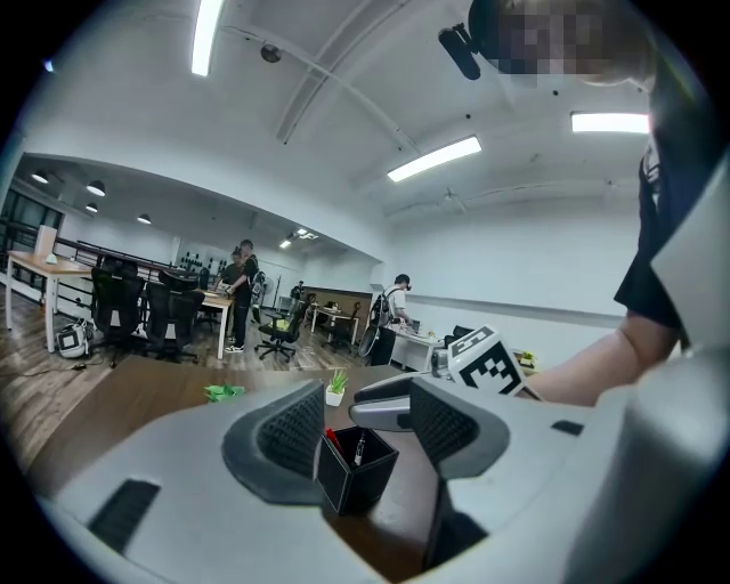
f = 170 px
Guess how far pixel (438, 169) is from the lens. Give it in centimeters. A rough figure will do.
210 cm or so.
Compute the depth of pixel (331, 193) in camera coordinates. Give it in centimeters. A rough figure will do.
The camera is 285 cm from pixel (331, 193).
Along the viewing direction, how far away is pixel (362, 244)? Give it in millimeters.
It's about 3372 mm away.
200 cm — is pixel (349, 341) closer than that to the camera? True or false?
false
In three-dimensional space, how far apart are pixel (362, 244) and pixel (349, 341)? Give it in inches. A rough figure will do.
I get 95 in.
